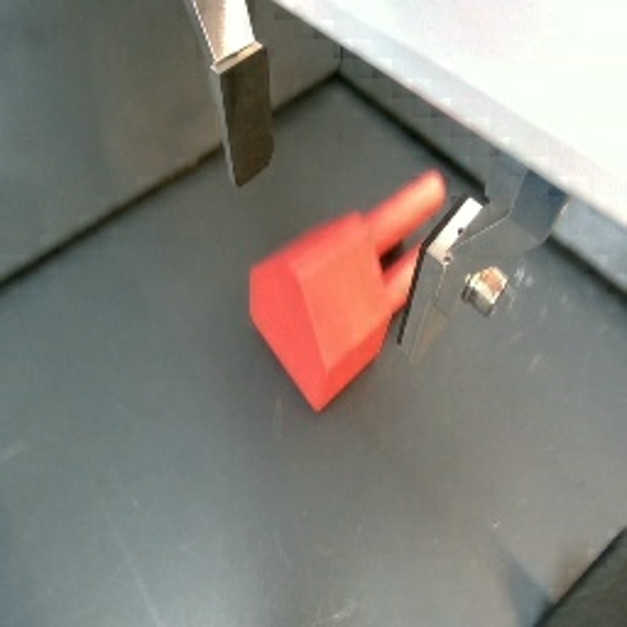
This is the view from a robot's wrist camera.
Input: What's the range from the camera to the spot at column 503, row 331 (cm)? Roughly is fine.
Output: Approximately 20 centimeters.
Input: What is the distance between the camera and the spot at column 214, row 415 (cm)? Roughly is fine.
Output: Depth: 17 centimeters.
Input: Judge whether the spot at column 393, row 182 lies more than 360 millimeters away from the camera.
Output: No.
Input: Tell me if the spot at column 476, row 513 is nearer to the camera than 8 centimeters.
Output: No.
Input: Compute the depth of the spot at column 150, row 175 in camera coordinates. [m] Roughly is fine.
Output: 0.23 meters.
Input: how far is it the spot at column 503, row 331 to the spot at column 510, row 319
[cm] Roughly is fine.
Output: It comes to 1 centimeter.
